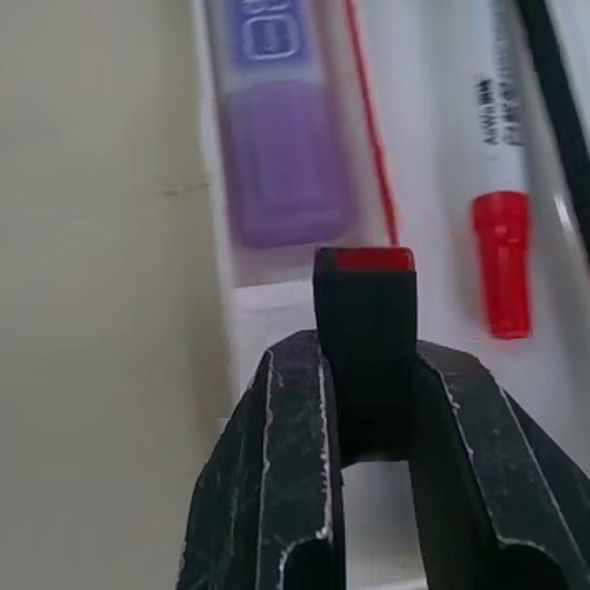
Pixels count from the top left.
Input: Before I go further, how long is the small dark red-tipped stub?
Output: 28 millimetres
Input: Could you tell me the width of the small dark red-tipped stub?
Output: 12 millimetres
Input: Depth of the small dark red-tipped stub from the viewer?
Output: 87 millimetres
